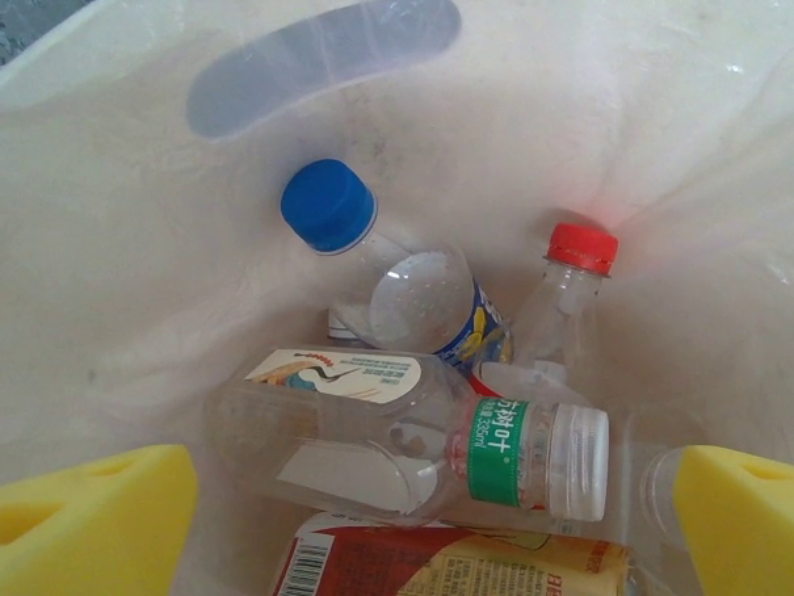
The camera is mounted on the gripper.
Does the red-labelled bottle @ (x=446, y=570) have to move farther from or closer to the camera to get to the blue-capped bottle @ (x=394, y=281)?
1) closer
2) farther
2
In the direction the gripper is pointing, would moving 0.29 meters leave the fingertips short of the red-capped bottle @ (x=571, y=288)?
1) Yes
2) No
2
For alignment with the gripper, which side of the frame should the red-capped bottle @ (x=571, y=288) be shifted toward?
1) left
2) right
1
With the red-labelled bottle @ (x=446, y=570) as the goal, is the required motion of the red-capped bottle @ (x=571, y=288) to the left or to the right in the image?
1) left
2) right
1
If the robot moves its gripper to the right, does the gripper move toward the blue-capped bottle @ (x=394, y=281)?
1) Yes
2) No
2
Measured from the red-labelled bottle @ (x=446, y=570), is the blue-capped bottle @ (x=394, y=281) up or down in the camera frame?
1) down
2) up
2
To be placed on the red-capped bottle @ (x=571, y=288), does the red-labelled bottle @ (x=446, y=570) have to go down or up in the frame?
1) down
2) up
2
